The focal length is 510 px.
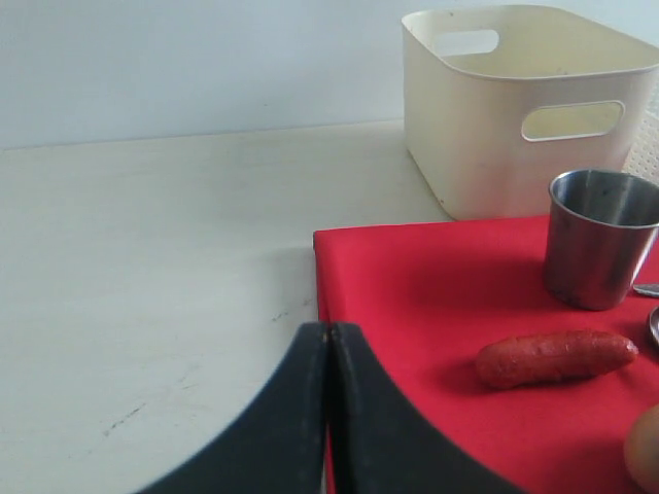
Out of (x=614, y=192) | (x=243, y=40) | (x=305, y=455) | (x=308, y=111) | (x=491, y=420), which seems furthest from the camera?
(x=308, y=111)

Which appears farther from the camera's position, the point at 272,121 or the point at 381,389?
the point at 272,121

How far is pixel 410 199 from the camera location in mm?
535

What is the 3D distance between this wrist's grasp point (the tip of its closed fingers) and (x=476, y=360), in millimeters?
231

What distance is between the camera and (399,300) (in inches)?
15.21

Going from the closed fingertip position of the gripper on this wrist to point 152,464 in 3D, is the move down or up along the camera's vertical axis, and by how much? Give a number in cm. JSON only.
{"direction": "down", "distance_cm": 10.7}

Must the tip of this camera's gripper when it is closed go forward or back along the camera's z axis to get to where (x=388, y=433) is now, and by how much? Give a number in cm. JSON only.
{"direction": "back", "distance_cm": 4.7}

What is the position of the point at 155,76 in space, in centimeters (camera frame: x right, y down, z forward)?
(-21.3, -18.3, 63.4)

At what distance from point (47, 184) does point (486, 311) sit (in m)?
0.489

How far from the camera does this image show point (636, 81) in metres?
0.417

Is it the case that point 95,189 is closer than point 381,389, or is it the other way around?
point 381,389

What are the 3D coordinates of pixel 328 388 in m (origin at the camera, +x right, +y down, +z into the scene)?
(0.000, 0.032, 0.100)

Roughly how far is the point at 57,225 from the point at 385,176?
1.132 ft

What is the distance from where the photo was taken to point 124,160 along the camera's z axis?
2.051 feet

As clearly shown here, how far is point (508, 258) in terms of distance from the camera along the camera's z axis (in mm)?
424

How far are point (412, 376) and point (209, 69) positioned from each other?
473 mm

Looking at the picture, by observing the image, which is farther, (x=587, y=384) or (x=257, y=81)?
(x=257, y=81)

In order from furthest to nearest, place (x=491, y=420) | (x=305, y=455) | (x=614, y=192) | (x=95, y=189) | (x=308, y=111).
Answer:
1. (x=308, y=111)
2. (x=95, y=189)
3. (x=614, y=192)
4. (x=491, y=420)
5. (x=305, y=455)

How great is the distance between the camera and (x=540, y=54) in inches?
23.49

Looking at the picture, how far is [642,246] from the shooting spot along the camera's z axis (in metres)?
0.342

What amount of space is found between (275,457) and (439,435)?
0.024m

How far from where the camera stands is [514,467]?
27.7 centimetres

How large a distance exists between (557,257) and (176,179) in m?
0.407

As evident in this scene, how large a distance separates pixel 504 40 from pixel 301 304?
42.5 centimetres

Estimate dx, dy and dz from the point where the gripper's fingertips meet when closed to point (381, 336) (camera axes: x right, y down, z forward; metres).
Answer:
(0.036, 0.047, 0.236)

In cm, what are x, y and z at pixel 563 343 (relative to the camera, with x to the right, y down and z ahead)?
(14.6, 7.3, 31.5)

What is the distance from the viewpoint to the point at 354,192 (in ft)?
1.797
